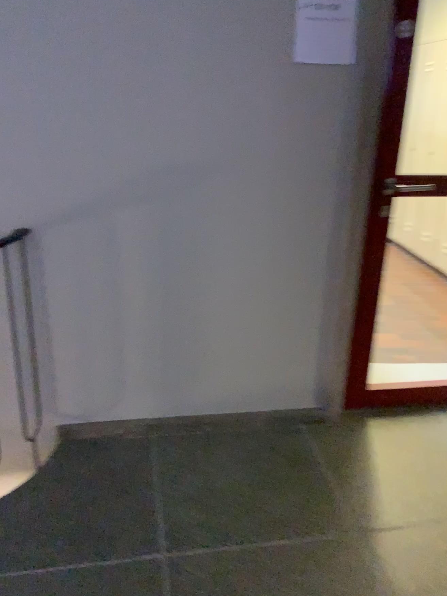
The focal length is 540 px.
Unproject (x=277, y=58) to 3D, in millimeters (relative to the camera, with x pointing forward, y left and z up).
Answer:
(1934, -191, 856)

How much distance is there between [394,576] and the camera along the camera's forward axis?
1680 millimetres

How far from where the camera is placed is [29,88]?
1.84 meters

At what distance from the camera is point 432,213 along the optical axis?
4.50m

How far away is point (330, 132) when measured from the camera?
2.06m

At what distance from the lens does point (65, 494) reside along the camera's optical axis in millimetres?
1973

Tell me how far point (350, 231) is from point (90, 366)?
1210 millimetres

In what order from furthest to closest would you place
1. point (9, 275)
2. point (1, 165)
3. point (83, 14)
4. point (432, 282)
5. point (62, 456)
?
point (432, 282), point (62, 456), point (9, 275), point (1, 165), point (83, 14)

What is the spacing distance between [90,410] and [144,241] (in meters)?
0.78

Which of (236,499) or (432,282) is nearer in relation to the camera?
(236,499)

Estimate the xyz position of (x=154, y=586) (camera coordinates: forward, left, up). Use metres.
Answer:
(1.61, 0.21, -0.86)

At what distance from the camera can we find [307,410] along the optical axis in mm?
2477

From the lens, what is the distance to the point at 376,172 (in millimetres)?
2168

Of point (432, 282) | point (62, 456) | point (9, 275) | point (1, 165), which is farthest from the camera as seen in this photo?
point (432, 282)

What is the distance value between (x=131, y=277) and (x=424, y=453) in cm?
142

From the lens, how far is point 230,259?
2.18m

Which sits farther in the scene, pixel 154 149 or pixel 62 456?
pixel 62 456

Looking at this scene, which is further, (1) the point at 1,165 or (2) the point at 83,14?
(1) the point at 1,165

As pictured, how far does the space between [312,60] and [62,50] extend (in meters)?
0.87

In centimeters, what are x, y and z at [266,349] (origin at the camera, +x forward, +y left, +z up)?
(234, -19, -22)

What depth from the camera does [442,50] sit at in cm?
424

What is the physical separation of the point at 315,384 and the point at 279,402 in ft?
0.59

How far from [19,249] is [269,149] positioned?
1.01 metres
